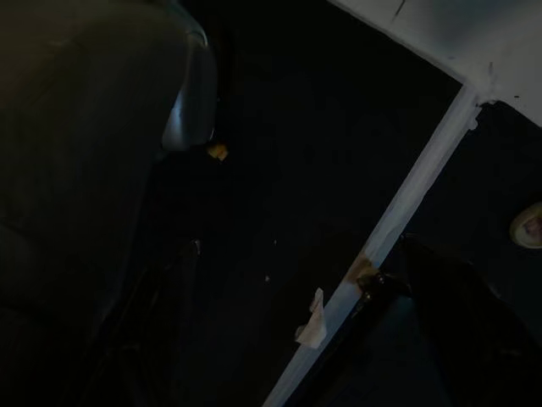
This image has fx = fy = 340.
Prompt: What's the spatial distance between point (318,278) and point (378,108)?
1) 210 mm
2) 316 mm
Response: 2) 316 mm

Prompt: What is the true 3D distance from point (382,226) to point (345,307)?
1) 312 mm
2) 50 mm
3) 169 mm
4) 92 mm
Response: 3) 169 mm

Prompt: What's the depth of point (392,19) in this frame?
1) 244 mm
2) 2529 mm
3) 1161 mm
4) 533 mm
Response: 4) 533 mm

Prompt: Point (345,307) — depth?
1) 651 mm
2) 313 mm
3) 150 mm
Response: 1) 651 mm

